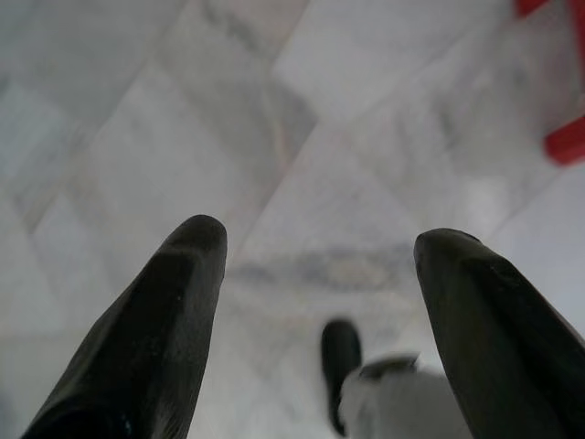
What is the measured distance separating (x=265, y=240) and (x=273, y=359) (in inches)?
8.05

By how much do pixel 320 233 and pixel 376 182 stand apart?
13.5cm

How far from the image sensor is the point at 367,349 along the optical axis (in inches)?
25.09

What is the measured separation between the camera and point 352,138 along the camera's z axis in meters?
0.67

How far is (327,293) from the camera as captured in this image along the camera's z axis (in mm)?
643

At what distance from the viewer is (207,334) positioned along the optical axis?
8.7 centimetres

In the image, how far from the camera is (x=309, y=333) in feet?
2.09

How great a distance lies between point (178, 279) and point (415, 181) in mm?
646

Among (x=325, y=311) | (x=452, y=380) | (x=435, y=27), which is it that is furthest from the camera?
(x=435, y=27)

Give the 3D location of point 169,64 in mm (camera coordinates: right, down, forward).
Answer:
(-240, -298, 709)

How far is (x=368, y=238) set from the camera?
654mm

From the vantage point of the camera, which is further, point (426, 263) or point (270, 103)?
point (270, 103)

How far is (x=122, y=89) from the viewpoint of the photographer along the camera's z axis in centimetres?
73.7

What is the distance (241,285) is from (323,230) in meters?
0.17

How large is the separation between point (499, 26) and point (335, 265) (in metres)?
0.61

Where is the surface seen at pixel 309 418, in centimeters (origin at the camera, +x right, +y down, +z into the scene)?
(2.5, 33.5, 62.4)

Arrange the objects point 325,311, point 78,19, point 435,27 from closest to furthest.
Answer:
point 325,311 → point 435,27 → point 78,19

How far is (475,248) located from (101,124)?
30.88 inches

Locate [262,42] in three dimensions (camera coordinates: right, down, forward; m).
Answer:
(-0.059, -0.327, 0.682)

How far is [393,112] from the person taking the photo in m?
0.67

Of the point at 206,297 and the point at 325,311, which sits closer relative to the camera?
the point at 206,297

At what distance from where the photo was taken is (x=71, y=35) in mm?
828
